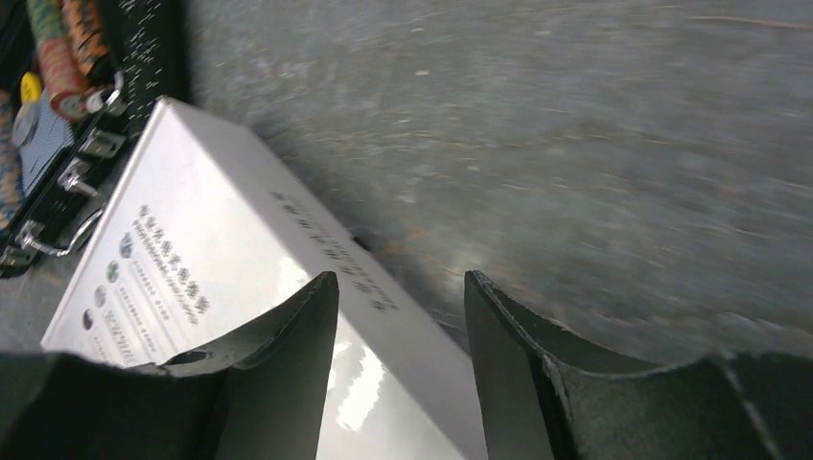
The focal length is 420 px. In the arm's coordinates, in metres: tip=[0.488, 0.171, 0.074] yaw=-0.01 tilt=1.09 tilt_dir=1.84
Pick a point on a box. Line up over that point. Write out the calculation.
Box: pixel (219, 235)
Where the gripper would land: (461, 281)
Error right in the image ≈ -0.103 m
Error up in the image ≈ 0.023 m
Image right, in the arm's axes = (cos(yaw), sin(yaw)) = (cos(-0.01), sin(-0.01)) = (1.000, -0.010)
Image up, in the arm's axes = (-sin(yaw), cos(yaw)) = (0.010, 1.000)
Move = error right * image right + error up * image up = -0.103 * (1.000, -0.010) + 0.023 * (0.010, 1.000) = (-0.103, 0.024) m
Goal = tip + move = (0.488, 0.171) + (-0.103, 0.024) = (0.385, 0.195) m
Length of the move = sqrt((-0.103)^2 + 0.024^2) = 0.106 m
Lined up already (within 0.02 m)? 0.106 >= 0.02, so no
